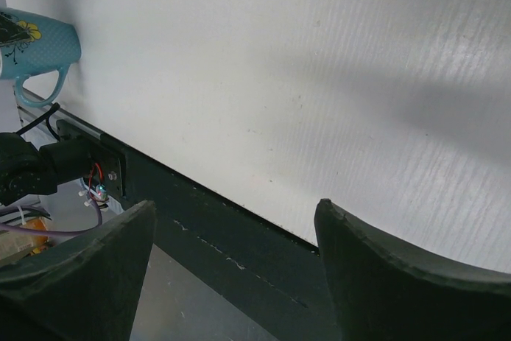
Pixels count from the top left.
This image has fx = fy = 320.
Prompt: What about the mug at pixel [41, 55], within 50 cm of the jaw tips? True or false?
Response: True.

